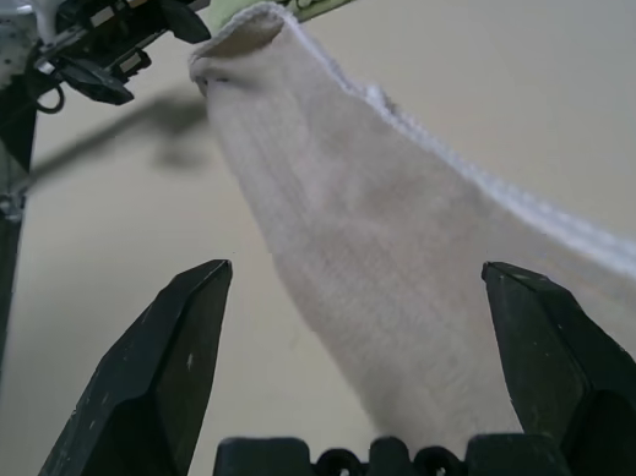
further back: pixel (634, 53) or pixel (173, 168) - pixel (173, 168)
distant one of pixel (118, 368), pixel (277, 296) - pixel (277, 296)
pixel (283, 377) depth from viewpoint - 0.19 m
